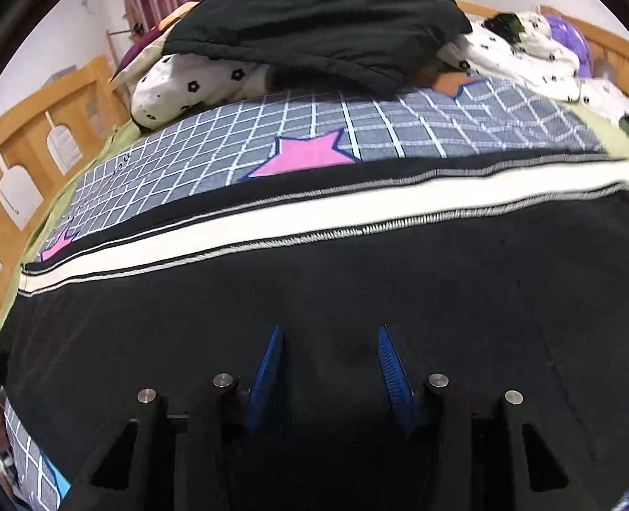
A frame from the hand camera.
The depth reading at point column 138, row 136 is 59.3 cm.
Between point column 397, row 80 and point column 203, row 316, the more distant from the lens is point column 397, row 80.
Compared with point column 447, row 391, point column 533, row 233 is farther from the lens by 5.8 cm.
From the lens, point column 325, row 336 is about 12.2 cm away.
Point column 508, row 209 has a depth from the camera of 13.9 cm.
